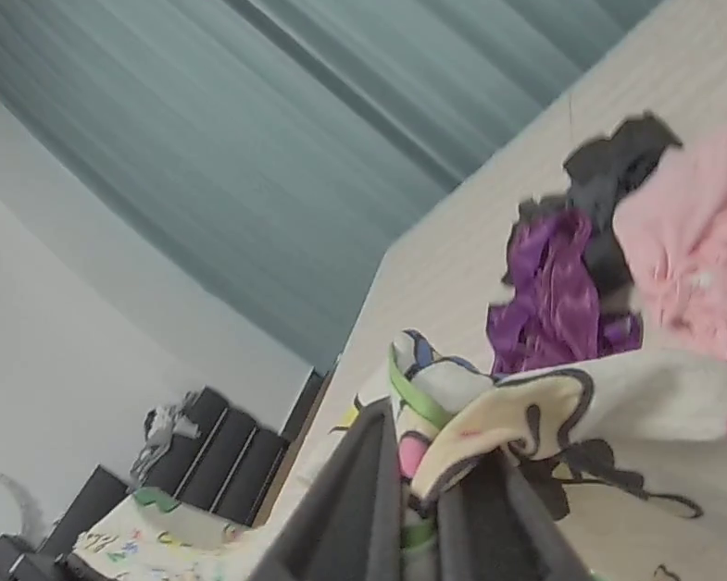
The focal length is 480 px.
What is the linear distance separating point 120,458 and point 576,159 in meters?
2.611

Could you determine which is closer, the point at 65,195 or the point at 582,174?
the point at 582,174

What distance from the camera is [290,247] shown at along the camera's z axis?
2308 mm

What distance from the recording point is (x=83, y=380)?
2.478 metres

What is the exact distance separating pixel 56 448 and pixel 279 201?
5.608 feet

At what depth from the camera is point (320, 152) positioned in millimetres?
1873

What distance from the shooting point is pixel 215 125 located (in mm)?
1957

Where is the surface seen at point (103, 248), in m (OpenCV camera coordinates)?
(-1.412, -0.169, 2.466)

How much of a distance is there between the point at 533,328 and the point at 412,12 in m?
1.238

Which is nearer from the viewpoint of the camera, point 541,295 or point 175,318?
point 541,295

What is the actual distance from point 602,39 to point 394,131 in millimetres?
810

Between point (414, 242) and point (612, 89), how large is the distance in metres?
0.782

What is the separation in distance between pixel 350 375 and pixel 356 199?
37.36 inches

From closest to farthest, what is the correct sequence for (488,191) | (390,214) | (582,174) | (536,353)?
(536,353) < (582,174) < (488,191) < (390,214)

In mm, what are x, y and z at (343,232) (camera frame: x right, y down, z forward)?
(-91, -251, 2128)

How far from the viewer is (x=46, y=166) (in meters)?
2.432

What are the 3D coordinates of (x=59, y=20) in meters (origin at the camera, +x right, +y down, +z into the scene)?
(-1.509, -1.188, 1.847)

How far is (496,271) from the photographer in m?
0.887

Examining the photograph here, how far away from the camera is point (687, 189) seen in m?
0.395

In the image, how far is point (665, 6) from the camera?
0.861 meters

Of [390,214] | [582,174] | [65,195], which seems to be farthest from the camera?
[65,195]

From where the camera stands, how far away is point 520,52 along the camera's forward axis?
1.361m

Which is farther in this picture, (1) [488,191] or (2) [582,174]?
(1) [488,191]
